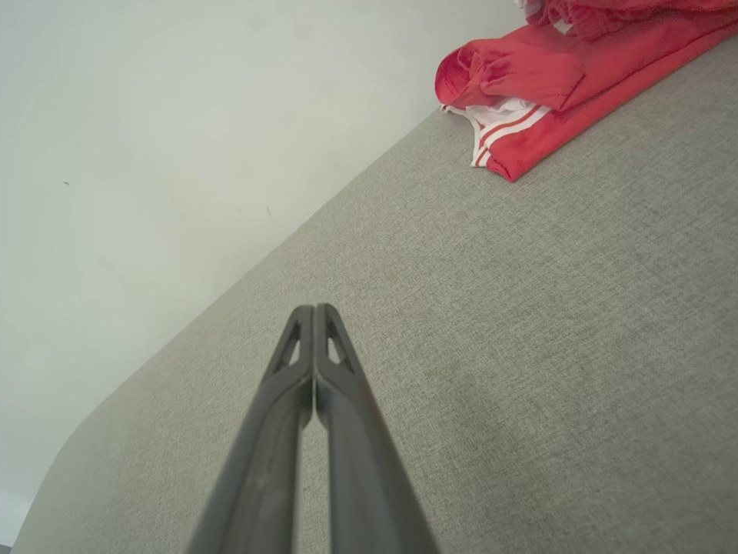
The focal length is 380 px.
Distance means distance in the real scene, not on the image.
straight-line distance point (716, 39) to point (327, 257):
28.4 cm
point (247, 242) depth estimate:
63.8 cm
nearer item, point (355, 173) vs point (716, 39):
point (716, 39)
deeper of point (122, 227) and point (316, 279):
point (122, 227)
measured depth of point (97, 512):
31.3 cm
point (327, 257) observed depth:
34.4 cm
